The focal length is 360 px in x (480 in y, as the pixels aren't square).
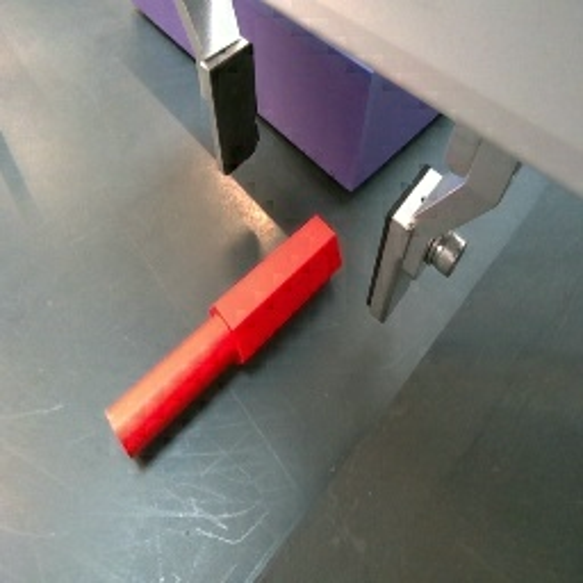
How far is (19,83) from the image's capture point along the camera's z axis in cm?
23.1

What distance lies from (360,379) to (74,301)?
125 mm

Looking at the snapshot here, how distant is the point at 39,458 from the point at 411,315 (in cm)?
15.0

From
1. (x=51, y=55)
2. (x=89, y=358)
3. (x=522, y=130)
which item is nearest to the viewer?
(x=522, y=130)

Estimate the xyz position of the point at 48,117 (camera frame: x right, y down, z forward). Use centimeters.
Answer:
(-14.4, -8.0, 21.5)

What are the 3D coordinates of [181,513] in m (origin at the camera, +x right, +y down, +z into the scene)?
(-0.034, 0.055, 0.117)

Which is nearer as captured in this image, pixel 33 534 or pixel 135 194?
pixel 33 534

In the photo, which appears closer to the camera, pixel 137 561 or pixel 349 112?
pixel 137 561

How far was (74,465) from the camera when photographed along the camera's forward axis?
12.3 centimetres

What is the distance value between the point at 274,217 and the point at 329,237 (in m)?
0.042

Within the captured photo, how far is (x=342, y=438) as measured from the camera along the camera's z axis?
13.0 centimetres

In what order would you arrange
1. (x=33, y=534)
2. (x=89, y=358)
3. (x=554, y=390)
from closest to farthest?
(x=554, y=390) < (x=33, y=534) < (x=89, y=358)

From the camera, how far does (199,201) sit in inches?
7.27

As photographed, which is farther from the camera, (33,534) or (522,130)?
(33,534)

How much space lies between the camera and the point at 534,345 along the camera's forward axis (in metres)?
0.108

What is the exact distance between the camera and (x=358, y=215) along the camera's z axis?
18.4 centimetres

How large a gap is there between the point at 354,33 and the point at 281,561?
10.3cm

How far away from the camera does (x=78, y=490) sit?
119mm

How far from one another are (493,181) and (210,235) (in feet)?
0.409

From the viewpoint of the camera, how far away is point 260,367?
14.3 cm

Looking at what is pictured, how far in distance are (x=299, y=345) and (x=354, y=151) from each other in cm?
7.6

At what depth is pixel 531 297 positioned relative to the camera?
12.6 cm

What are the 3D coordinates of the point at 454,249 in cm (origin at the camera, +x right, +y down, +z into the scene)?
(5.2, -1.0, 11.0)
